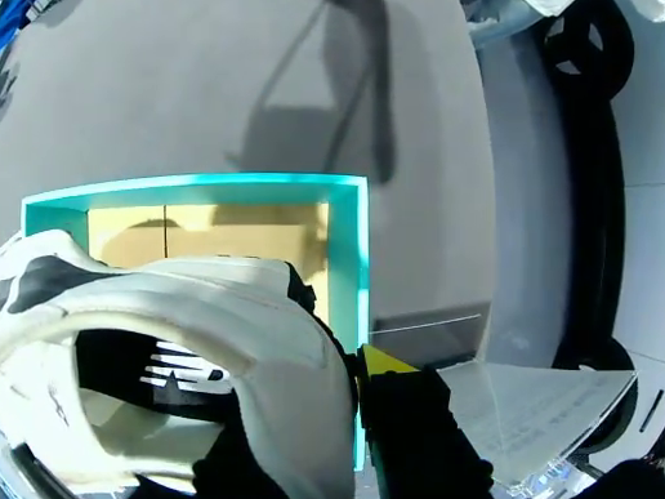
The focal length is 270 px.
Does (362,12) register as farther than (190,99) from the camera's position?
Yes

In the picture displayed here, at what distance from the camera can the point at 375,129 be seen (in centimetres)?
34.8

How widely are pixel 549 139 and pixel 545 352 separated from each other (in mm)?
1577

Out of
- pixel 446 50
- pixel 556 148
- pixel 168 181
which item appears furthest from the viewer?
pixel 556 148

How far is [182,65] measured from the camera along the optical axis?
11.29 inches

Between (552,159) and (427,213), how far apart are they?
5.905 ft

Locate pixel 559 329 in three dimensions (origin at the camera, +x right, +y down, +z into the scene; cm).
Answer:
(172.2, 62.6, 148.1)

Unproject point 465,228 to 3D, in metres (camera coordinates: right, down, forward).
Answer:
(0.204, -0.032, 0.384)

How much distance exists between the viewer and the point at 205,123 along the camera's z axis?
0.999 feet

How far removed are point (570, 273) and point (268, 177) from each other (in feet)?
7.285

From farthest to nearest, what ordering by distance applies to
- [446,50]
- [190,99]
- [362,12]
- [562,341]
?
[562,341] → [446,50] → [362,12] → [190,99]

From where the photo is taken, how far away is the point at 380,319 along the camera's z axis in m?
0.368

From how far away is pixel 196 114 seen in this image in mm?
301

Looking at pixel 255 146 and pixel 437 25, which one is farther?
pixel 437 25

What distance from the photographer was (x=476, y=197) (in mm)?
386

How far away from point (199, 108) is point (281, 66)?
0.418 feet

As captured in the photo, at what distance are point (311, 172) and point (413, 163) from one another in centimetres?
14.4

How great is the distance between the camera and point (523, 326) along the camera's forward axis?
4.587 feet

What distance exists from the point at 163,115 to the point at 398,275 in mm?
403

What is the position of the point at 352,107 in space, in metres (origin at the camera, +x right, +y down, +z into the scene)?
(0.025, -0.195, 0.339)

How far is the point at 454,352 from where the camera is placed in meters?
0.398

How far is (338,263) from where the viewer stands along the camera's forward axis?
282 millimetres

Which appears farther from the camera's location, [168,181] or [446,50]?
[446,50]
